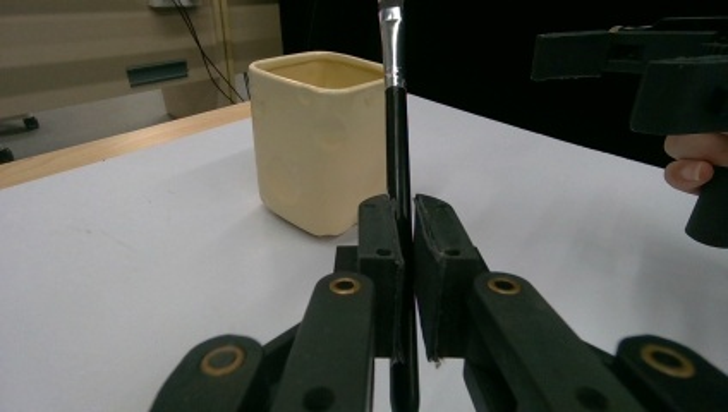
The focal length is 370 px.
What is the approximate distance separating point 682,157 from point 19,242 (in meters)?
0.399

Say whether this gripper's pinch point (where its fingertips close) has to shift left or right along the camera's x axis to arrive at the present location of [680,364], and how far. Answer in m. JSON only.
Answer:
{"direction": "right", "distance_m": 0.037}

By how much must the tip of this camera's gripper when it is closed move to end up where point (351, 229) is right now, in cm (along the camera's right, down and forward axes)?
(-2.0, 1.0, 16.8)

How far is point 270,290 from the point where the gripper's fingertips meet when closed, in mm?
138

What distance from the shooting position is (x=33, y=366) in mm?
176

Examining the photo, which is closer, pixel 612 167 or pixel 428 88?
pixel 612 167

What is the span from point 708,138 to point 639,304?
0.371ft

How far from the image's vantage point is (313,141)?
222 millimetres

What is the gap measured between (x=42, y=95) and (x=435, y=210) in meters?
1.465

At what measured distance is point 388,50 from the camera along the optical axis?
12.3cm

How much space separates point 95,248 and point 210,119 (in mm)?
267

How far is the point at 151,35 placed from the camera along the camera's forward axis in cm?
124.7

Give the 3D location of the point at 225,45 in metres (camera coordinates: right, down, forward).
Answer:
(-0.543, -0.630, 1.449)

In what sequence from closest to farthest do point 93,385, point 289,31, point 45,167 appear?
point 93,385 → point 45,167 → point 289,31

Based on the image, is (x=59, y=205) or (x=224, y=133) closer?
(x=59, y=205)

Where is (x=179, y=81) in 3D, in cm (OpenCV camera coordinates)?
(-69.3, -46.8, 138.8)

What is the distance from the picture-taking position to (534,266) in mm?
262

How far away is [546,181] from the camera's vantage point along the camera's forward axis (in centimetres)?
36.9

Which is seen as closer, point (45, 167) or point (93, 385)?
point (93, 385)

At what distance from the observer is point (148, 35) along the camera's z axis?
1242 mm

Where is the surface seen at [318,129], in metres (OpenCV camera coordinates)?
(-0.027, -0.045, 0.216)

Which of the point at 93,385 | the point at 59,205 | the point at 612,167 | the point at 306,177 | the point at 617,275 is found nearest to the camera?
the point at 93,385

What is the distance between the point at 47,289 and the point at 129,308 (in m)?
0.053

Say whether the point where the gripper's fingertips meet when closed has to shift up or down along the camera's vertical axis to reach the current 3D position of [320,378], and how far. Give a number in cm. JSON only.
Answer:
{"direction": "down", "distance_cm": 1.6}

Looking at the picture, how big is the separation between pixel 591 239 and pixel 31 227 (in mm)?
412

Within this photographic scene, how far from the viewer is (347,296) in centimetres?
6.8

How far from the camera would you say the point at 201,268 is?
237mm
